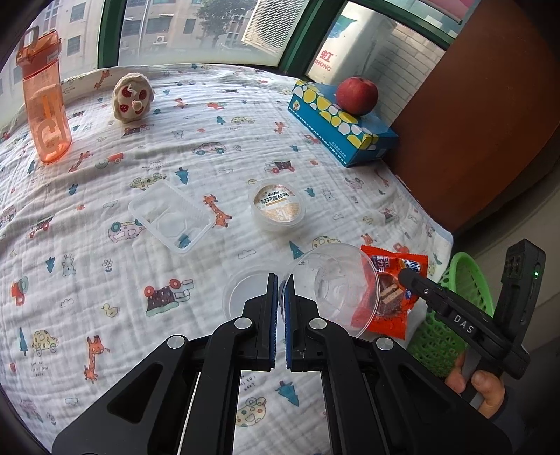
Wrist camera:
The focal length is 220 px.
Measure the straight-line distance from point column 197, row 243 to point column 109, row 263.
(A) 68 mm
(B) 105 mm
(B) 105 mm
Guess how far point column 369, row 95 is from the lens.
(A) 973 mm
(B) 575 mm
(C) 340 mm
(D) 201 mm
(C) 340 mm
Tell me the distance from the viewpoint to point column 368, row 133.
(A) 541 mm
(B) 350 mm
(B) 350 mm
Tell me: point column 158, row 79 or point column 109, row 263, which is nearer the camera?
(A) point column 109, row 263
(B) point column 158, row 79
(A) point column 109, row 263
